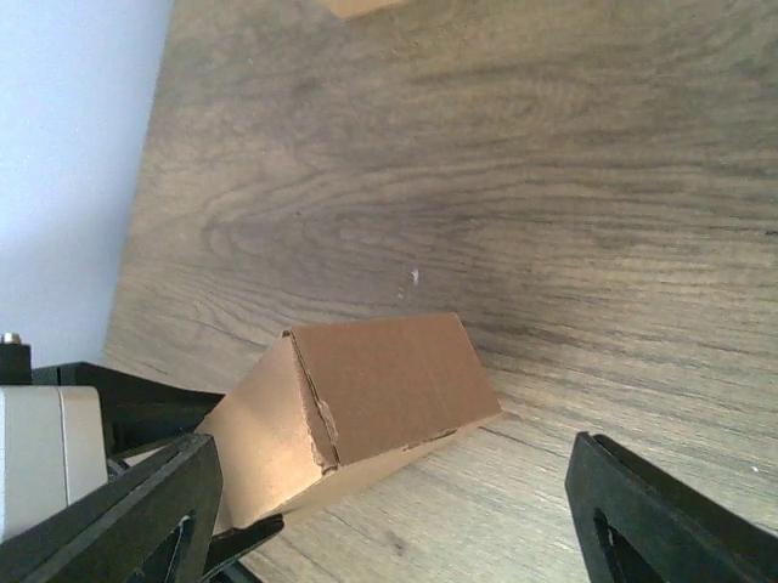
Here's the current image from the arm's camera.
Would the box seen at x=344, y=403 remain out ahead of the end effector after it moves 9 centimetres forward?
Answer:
No.
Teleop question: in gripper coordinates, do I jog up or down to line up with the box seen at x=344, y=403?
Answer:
Down.
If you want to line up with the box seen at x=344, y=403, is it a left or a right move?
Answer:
Left.
